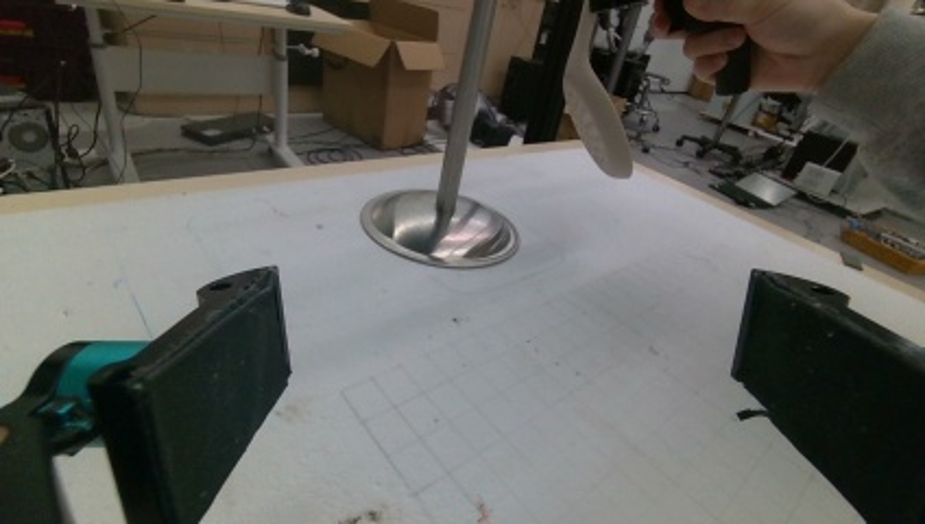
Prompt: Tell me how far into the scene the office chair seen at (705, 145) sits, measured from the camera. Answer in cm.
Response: 362.0

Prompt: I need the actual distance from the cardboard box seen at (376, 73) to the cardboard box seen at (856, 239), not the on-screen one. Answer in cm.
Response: 277.7

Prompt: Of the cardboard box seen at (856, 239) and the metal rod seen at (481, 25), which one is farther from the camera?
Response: cardboard box

